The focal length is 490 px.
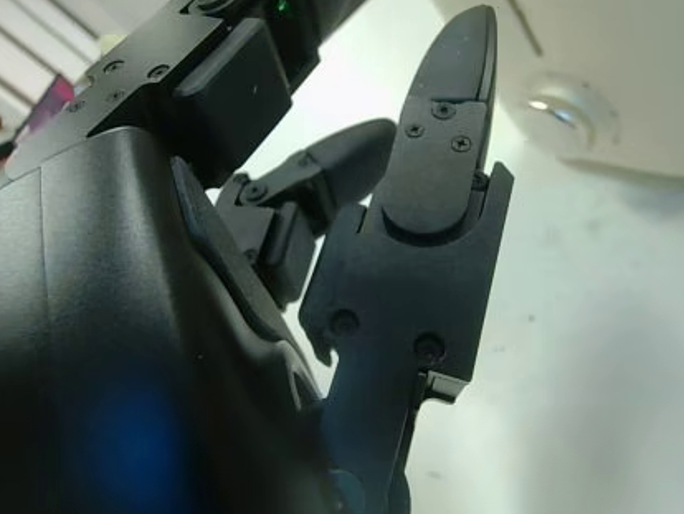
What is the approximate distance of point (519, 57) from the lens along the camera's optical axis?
180mm

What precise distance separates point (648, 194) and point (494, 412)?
10.1 centimetres

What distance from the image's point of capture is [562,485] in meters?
0.153

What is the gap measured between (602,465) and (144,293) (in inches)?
5.83

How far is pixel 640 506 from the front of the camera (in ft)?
0.448

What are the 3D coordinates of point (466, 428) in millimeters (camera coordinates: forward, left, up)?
(186, -47, -65)

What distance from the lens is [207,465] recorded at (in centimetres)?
5.0

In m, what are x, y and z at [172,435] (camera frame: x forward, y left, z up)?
(0.050, 0.017, -0.018)

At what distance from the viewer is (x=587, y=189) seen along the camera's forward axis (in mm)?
211

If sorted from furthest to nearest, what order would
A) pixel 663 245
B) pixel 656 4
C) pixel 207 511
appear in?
1. pixel 663 245
2. pixel 656 4
3. pixel 207 511

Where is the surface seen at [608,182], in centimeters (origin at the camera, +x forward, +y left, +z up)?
(20.6, -11.0, 3.1)

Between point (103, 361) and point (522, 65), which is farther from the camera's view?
point (522, 65)

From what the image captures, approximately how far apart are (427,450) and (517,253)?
0.092m

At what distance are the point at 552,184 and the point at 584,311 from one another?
0.071 meters

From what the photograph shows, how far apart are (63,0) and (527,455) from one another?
441.4 cm

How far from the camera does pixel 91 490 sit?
49 mm

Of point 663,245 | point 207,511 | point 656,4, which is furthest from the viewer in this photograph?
point 663,245

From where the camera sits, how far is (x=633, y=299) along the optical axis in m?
0.170

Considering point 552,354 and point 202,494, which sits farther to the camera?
point 552,354

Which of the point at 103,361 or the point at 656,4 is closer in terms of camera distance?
the point at 103,361

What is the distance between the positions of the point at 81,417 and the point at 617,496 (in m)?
0.148

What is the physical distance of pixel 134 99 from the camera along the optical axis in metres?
0.084

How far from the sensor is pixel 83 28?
364.4 centimetres
